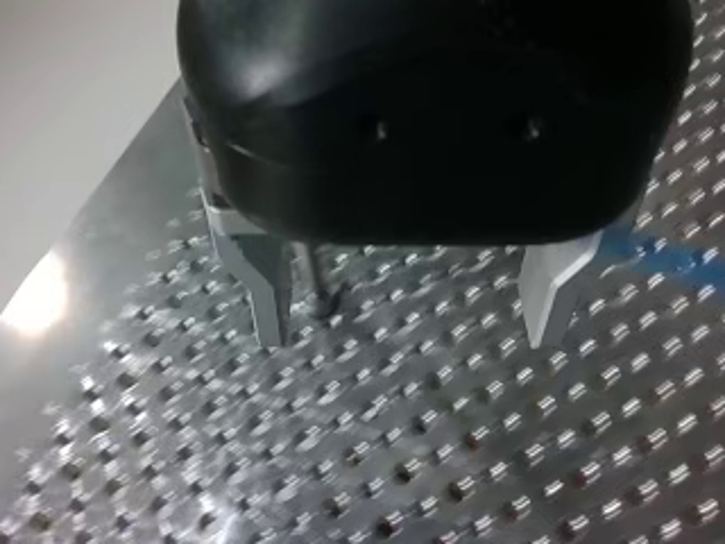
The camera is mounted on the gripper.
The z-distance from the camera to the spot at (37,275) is 31 cm.
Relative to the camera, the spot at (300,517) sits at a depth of 24 cm.
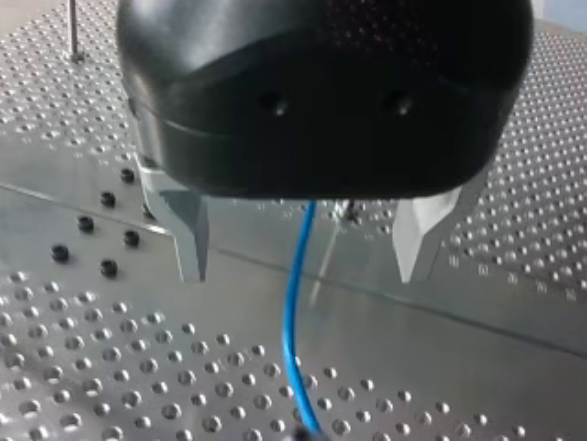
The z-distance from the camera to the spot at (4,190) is 36 cm.
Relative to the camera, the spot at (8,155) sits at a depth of 39 cm.
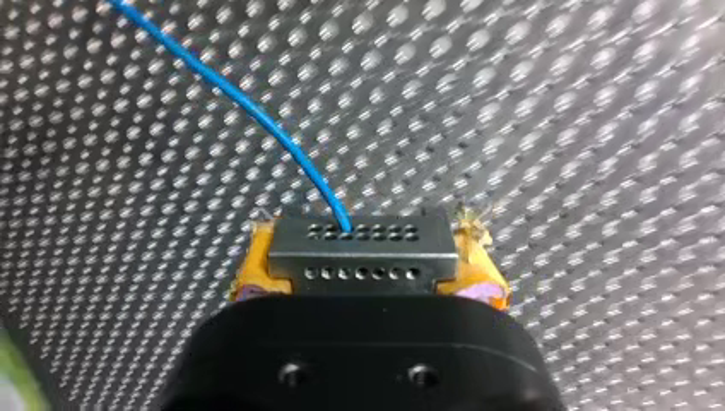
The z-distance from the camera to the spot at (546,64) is 27 cm.
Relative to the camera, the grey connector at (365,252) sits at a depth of 12 cm.
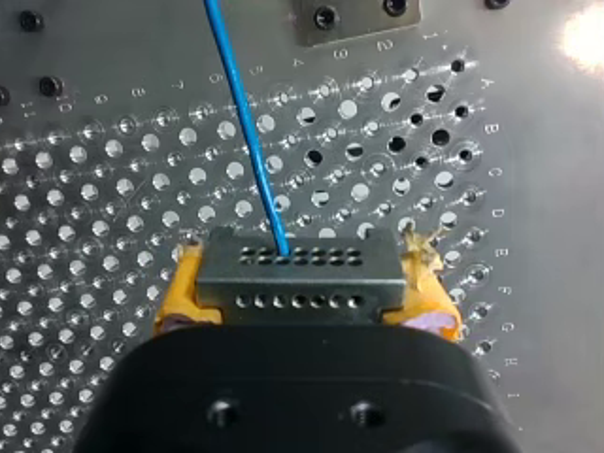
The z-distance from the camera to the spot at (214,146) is 29 cm.
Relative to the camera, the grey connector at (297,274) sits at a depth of 12 cm.
